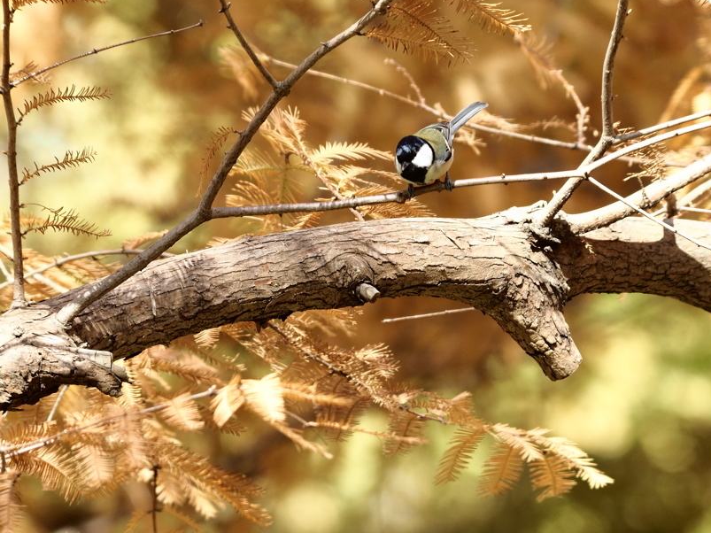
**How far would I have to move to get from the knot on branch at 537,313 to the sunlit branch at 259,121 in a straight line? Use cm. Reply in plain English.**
As the crow flies, the knot on branch at 537,313 to the sunlit branch at 259,121 is 30 centimeters.

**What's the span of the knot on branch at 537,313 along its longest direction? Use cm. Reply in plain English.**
Based on the photo, the length of the knot on branch at 537,313 is estimated at 11 centimeters.

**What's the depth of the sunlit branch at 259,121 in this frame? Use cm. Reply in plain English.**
In camera coordinates, the sunlit branch at 259,121 has a depth of 75 centimeters.

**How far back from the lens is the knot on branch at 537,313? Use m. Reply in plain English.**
The distance between the lens and the knot on branch at 537,313 is 0.86 meters.

